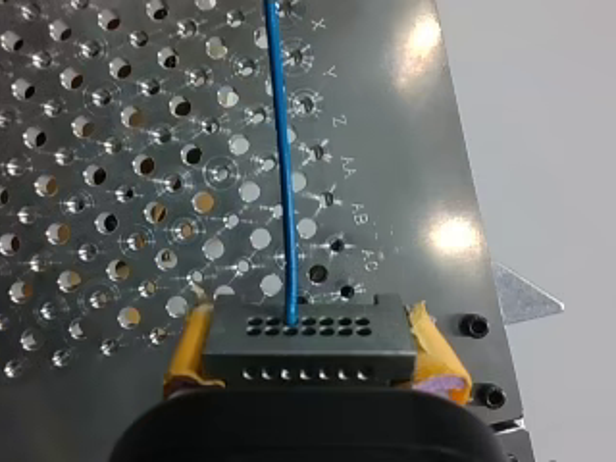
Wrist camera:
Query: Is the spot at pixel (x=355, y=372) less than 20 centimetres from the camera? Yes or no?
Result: yes
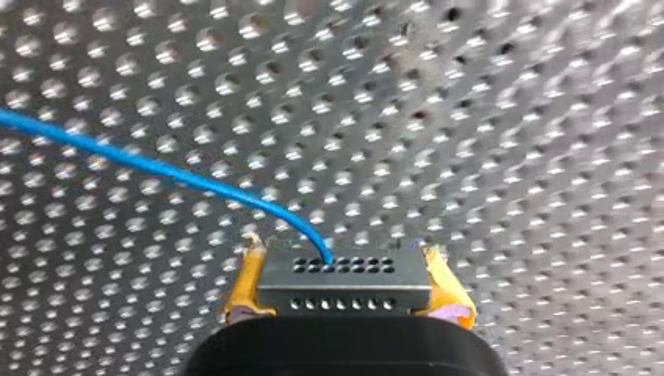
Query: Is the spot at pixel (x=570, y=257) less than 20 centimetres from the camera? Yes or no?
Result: no
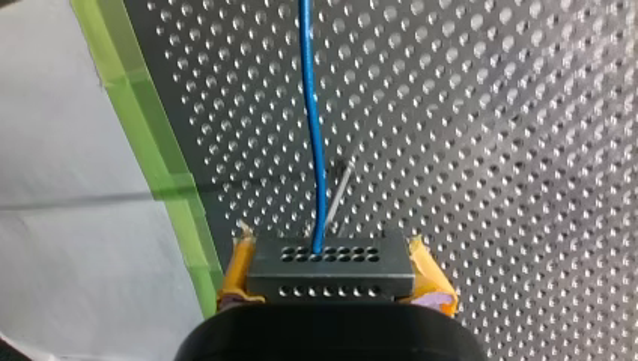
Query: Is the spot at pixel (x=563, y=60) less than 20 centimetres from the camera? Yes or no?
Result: no
